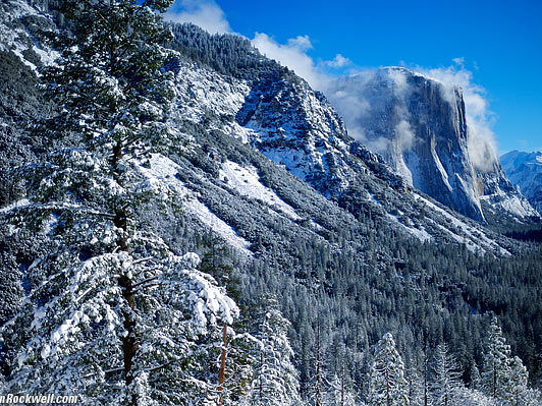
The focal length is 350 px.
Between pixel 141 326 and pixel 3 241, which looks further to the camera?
pixel 3 241

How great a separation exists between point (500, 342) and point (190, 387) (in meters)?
39.5

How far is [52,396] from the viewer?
6248 millimetres

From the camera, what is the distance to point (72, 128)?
799 centimetres

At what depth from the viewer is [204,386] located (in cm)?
703

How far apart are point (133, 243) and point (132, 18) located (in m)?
5.35

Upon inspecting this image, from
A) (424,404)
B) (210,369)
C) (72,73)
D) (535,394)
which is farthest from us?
(535,394)

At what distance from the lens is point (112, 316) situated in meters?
6.54

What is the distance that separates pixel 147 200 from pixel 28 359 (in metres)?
3.36

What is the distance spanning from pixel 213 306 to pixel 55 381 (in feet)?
11.2

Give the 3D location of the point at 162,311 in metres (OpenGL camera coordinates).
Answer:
(-2.26, -2.28, -7.32)

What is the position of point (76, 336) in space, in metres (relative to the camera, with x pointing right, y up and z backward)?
(-3.51, -2.42, -6.37)

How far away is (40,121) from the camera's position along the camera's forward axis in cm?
794

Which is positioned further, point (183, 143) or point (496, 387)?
point (496, 387)

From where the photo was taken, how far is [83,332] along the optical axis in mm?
7304

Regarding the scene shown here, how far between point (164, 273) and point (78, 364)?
8.03ft

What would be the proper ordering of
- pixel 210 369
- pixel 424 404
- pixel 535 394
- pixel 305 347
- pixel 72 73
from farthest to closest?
pixel 305 347 → pixel 535 394 → pixel 424 404 → pixel 210 369 → pixel 72 73

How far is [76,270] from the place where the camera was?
20.8ft

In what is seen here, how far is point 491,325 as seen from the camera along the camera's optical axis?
1400 inches

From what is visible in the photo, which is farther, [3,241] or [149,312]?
[3,241]

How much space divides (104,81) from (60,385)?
19.3ft

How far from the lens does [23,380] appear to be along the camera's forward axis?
628cm

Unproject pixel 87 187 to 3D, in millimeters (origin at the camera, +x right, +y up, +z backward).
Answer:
(-3767, 311, -7209)
